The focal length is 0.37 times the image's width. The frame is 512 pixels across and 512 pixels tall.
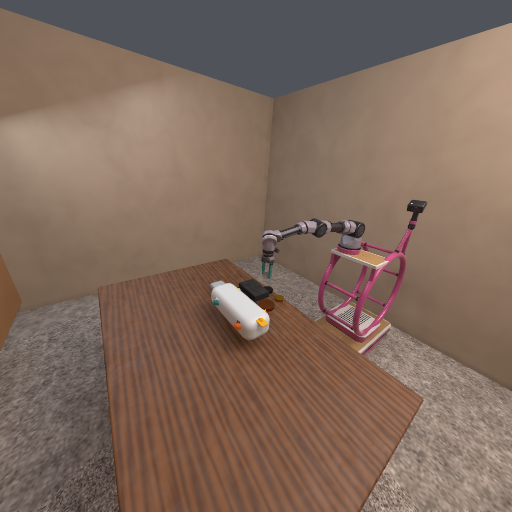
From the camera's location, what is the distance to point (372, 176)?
2.27 metres

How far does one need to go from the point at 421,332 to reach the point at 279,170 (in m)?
2.84

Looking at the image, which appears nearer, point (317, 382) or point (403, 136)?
point (317, 382)

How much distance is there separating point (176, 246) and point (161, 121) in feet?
5.15

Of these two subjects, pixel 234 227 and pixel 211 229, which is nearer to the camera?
pixel 211 229

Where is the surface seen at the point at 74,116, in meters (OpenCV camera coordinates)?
(-1.754, -1.348, 1.999)

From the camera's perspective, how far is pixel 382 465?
67.3cm

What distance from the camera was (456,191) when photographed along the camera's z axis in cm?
176.8

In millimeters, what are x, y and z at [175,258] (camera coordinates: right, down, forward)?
(-1209, 38, 3105)

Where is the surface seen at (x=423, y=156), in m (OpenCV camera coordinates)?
(1.537, -0.913, 1.898)

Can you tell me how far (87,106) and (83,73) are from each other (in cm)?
26.3

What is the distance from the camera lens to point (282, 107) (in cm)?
307.0

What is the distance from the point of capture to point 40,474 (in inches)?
43.86

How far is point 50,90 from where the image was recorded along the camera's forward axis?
6.096 ft

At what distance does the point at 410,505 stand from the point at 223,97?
3990mm

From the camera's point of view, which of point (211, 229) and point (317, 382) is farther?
point (211, 229)

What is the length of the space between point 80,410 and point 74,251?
5.559ft

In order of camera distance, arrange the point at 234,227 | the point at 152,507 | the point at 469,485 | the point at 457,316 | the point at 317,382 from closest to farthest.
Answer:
the point at 152,507 < the point at 317,382 < the point at 469,485 < the point at 457,316 < the point at 234,227

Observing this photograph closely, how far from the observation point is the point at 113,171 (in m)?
2.32

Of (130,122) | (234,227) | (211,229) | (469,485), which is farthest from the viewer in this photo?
(234,227)

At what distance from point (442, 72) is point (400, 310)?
2201mm

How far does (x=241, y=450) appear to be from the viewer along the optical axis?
0.69 metres

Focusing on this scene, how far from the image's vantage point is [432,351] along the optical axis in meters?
2.08
